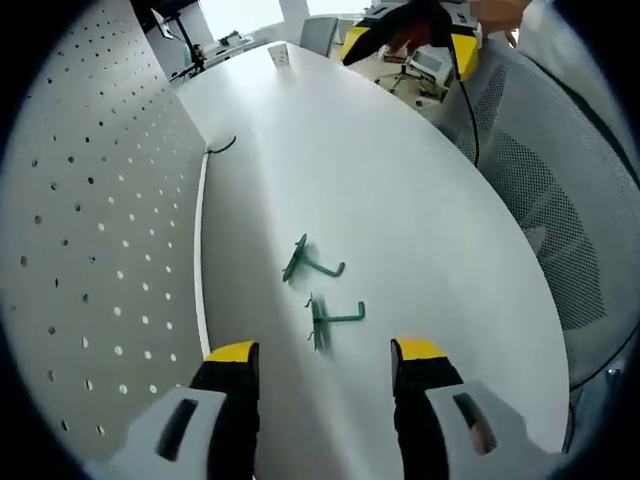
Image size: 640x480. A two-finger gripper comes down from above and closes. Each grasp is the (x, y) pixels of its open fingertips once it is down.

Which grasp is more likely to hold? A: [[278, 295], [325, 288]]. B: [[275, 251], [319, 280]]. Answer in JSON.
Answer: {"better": "B", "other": "misses"}

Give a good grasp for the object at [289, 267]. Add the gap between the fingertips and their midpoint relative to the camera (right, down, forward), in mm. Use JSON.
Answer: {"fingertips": [[291, 238], [305, 289]], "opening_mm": 51, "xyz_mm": [-22, 16, 182]}

